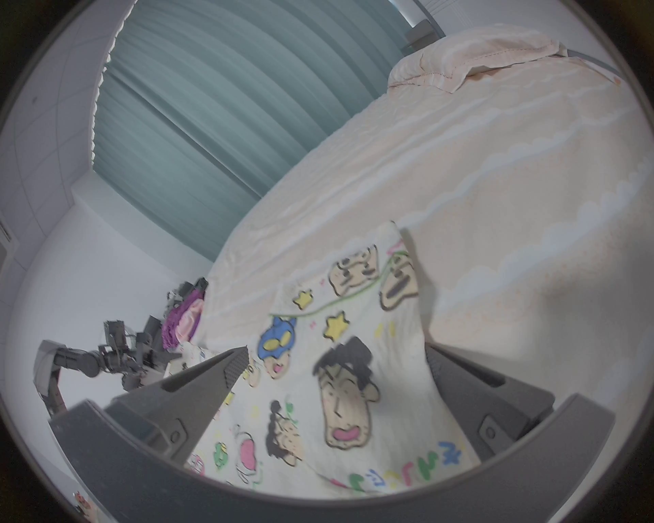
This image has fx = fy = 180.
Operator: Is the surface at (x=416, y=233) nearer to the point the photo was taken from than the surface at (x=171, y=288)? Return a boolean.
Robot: true
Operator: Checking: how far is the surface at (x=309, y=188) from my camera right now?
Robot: 39.8 cm
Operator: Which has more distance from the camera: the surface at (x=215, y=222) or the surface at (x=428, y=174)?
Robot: the surface at (x=215, y=222)
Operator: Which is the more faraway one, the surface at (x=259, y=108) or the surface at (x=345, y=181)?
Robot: the surface at (x=259, y=108)
